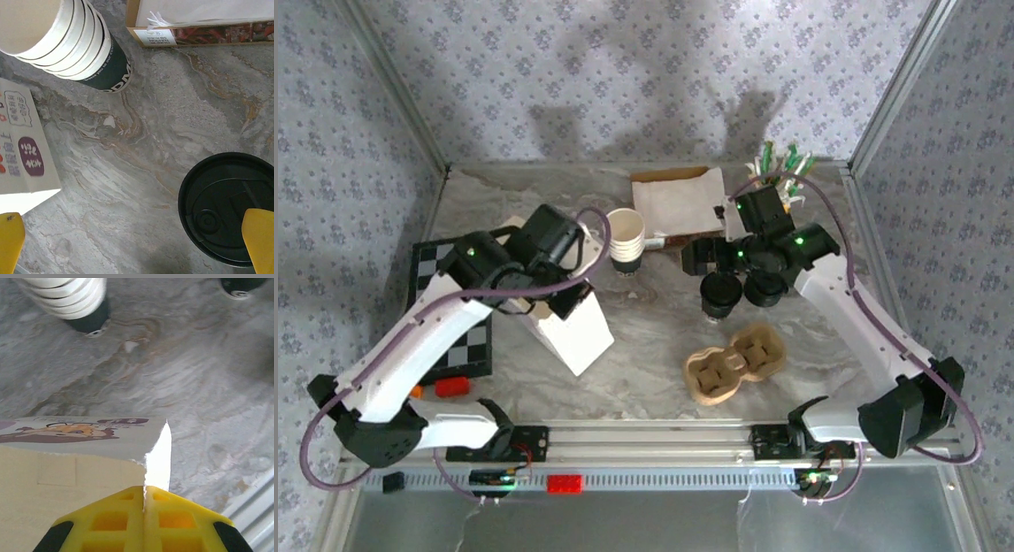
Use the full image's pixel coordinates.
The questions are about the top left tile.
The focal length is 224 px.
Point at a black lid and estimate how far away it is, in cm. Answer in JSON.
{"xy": [227, 200], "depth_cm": 16.8}
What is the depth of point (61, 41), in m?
0.194
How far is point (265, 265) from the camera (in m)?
0.080
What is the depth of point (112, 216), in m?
0.336
